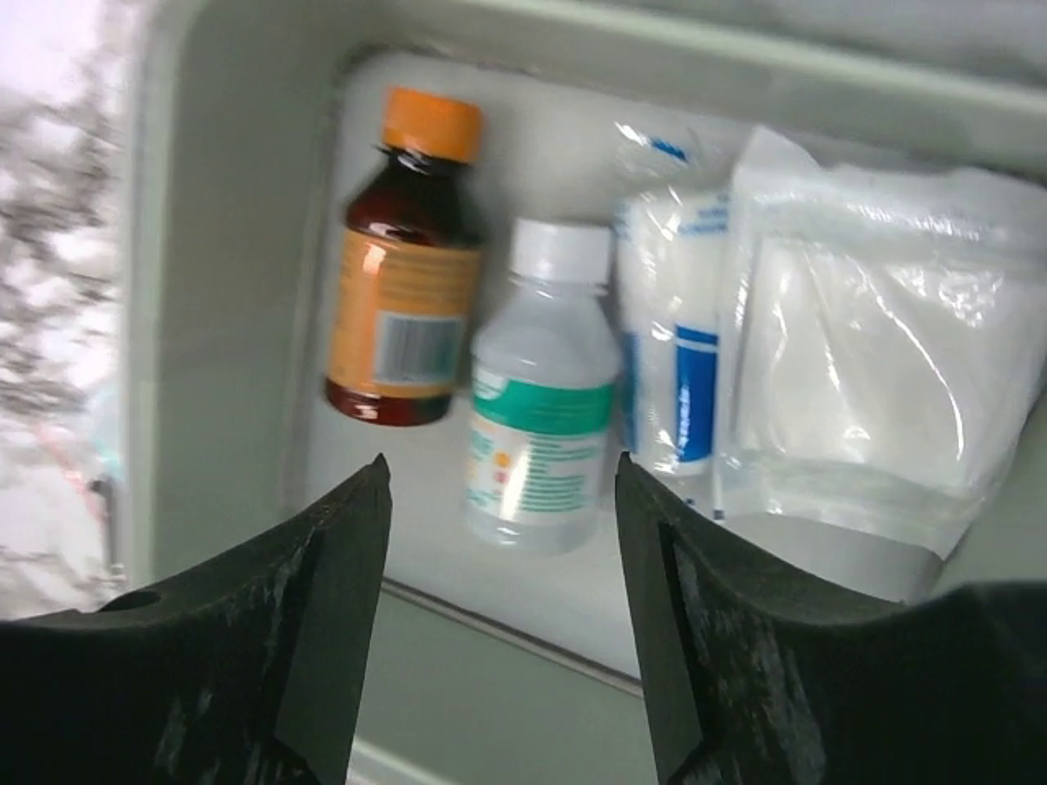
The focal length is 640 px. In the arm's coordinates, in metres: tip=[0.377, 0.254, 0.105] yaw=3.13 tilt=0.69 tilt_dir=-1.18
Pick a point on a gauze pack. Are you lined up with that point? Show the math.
Gauze pack: at (867, 376)
Spot straight below the gripper: (551, 429)
Gap right in the picture ≈ 0.087 m
Gap up in the picture ≈ 0.016 m
Picture right, in the arm's axes = (cos(yaw), sin(yaw)) = (cos(3.13), sin(3.13)) = (-1.000, 0.012)
Picture up, in the arm's axes = (-sin(yaw), cos(yaw)) = (-0.012, -1.000)
Move = gap right × picture right + gap up × picture up = 0.087 × (-1.000, 0.012) + 0.016 × (-0.012, -1.000) = (-0.087, -0.015) m
Target = tip + move = (0.377, 0.254) + (-0.087, -0.015) = (0.290, 0.239) m
Distance to move = √((-0.087)² + (-0.015)²) = 0.088 m
Lined up (within 0.02 m)? 0.088 ≥ 0.02, so no
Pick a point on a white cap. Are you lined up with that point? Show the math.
White cap: at (561, 252)
Spot straight below the gripper: (551, 429)
Gap right in the picture ≈ 0.001 m
Gap up in the picture ≈ 0.050 m
Picture right, in the arm's axes = (cos(yaw), sin(yaw)) = (cos(3.13), sin(3.13)) = (-1.000, 0.012)
Picture up, in the arm's axes = (-sin(yaw), cos(yaw)) = (-0.012, -1.000)
Move = gap right × picture right + gap up × picture up = 0.001 × (-1.000, 0.012) + 0.050 × (-0.012, -1.000) = (-0.002, -0.050) m
Target = tip + move = (0.377, 0.254) + (-0.002, -0.050) = (0.375, 0.204) m
Distance to move = √((-0.002)² + (-0.050)²) = 0.050 m
Lined up (within 0.02 m)? 0.050 ≥ 0.02, so no
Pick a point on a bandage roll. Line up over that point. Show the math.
Bandage roll: at (671, 352)
Spot straight below the gripper: (551, 429)
Gap right in the picture ≈ 0.032 m
Gap up in the picture ≈ 0.021 m
Picture right, in the arm's axes = (cos(yaw), sin(yaw)) = (cos(3.13), sin(3.13)) = (-1.000, 0.012)
Picture up, in the arm's axes = (-sin(yaw), cos(yaw)) = (-0.012, -1.000)
Move = gap right × picture right + gap up × picture up = 0.032 × (-1.000, 0.012) + 0.021 × (-0.012, -1.000) = (-0.032, -0.021) m
Target = tip + move = (0.377, 0.254) + (-0.032, -0.021) = (0.345, 0.233) m
Distance to move = √((-0.032)² + (-0.021)²) = 0.038 m
Lined up to begin with (within 0.02 m)? 0.038 ≥ 0.02, so no
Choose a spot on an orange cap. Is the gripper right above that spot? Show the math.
Orange cap: at (432, 125)
Spot straight below the gripper: (551, 429)
Gap right in the picture ≈ -0.035 m
Gap up in the picture ≈ 0.087 m
Picture right, in the arm's axes = (cos(yaw), sin(yaw)) = (cos(3.13), sin(3.13)) = (-1.000, 0.012)
Picture up, in the arm's axes = (-sin(yaw), cos(yaw)) = (-0.012, -1.000)
Move = gap right × picture right + gap up × picture up = -0.035 × (-1.000, 0.012) + 0.087 × (-0.012, -1.000) = (0.034, -0.087) m
Target = tip + move = (0.377, 0.254) + (0.034, -0.087) = (0.411, 0.167) m
Distance to move = √(0.034² + (-0.087)²) = 0.093 m
Lined up (within 0.02 m)? 0.093 ≥ 0.02, so no
